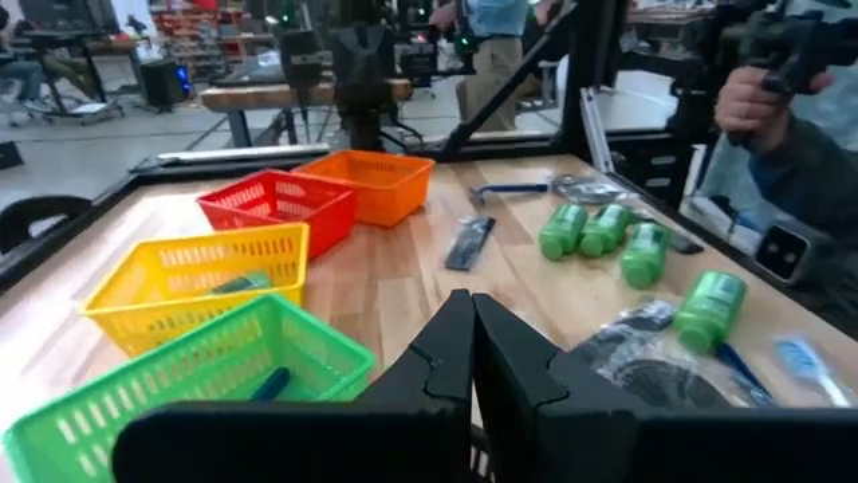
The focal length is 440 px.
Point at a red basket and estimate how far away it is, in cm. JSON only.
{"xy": [275, 196], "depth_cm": 62.6}
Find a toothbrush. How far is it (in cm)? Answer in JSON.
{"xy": [802, 362], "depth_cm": 33.5}
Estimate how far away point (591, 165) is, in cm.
81.1
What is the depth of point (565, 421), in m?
0.051
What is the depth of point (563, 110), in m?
0.820
